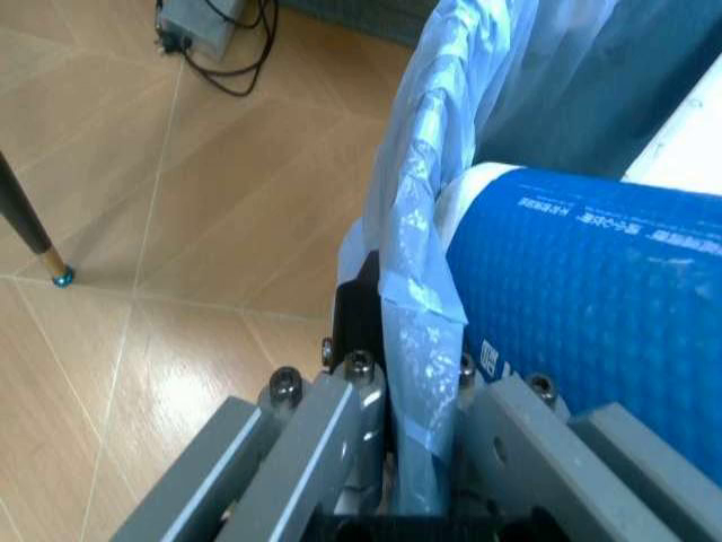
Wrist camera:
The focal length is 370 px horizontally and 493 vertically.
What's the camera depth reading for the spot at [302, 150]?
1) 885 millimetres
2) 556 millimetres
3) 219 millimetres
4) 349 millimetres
1
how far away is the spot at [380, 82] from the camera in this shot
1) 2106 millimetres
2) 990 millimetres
2
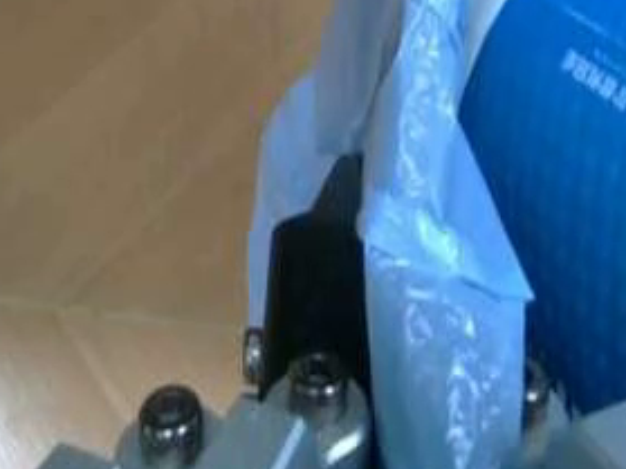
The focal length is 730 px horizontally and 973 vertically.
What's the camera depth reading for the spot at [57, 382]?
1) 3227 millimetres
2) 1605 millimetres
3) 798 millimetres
3
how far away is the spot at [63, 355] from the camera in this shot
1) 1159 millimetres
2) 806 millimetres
2
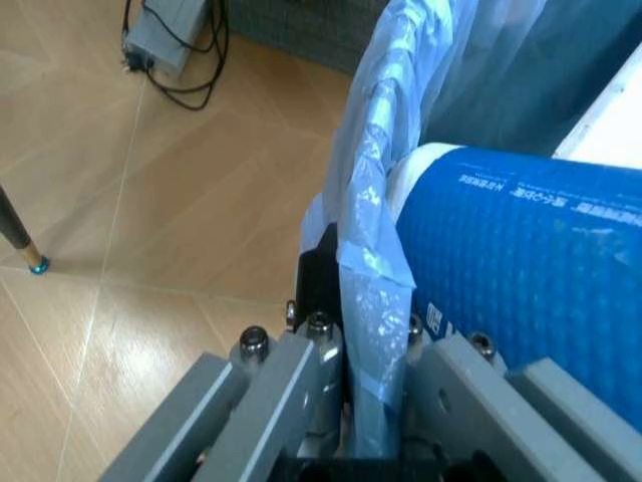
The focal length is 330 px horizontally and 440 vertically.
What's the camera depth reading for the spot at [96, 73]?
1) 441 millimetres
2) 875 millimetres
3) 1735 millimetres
2
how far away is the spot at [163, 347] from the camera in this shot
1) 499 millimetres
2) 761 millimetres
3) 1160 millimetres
2
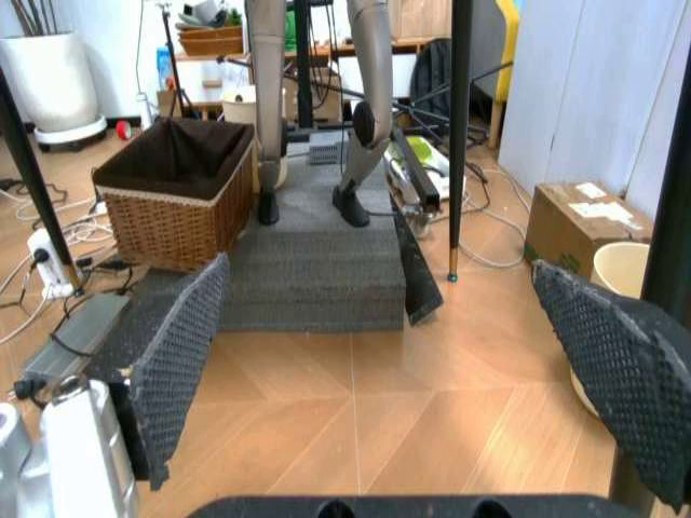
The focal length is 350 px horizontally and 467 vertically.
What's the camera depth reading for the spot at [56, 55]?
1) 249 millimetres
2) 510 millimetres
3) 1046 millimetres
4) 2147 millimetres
4
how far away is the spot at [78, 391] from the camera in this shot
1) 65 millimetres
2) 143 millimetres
1
